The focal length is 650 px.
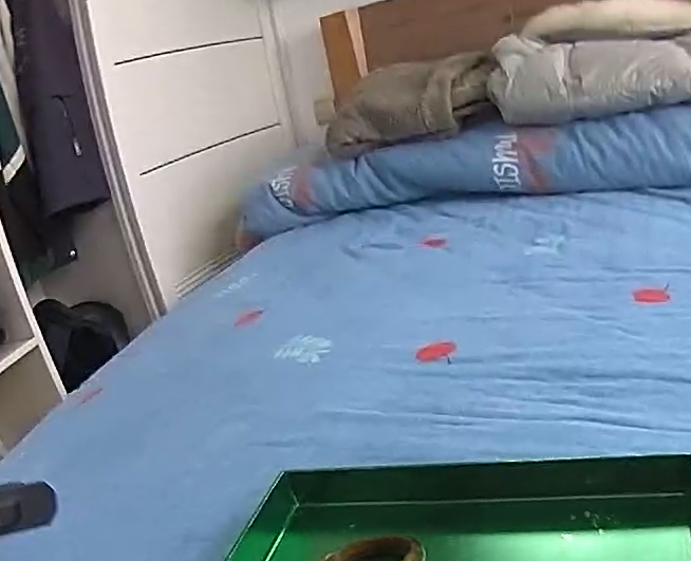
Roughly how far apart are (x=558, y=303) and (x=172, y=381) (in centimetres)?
49.1

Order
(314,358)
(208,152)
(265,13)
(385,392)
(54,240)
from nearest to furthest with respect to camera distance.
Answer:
1. (385,392)
2. (314,358)
3. (54,240)
4. (208,152)
5. (265,13)

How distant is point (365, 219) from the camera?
139.1 centimetres

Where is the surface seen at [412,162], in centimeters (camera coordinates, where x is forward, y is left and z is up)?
(135.9, -13.0, 25.0)

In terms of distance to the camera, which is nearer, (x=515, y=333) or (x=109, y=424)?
(x=515, y=333)

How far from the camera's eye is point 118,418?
78.2 centimetres

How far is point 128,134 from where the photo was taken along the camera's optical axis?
1.558 meters

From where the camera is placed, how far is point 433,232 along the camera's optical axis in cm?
113.2

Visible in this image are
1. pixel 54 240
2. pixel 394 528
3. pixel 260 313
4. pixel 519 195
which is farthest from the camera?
pixel 54 240

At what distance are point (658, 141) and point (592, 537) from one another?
0.966 metres

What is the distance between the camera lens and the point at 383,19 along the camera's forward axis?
5.913ft

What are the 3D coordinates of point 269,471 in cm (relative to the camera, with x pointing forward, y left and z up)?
(54.4, 6.8, -15.9)

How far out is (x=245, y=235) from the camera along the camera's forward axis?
5.225 ft

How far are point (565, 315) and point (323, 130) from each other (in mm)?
1544

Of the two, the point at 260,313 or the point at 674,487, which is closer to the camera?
the point at 674,487

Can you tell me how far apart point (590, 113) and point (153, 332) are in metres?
0.880

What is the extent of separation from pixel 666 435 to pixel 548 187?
2.785ft

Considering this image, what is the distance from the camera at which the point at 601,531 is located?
1.164ft

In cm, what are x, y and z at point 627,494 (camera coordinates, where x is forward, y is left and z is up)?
(37.5, -18.1, -13.6)

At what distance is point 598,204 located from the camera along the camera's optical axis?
1.101 m

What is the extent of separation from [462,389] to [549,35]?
1019 millimetres

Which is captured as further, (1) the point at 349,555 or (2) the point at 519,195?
(2) the point at 519,195

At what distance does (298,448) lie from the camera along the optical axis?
567 mm
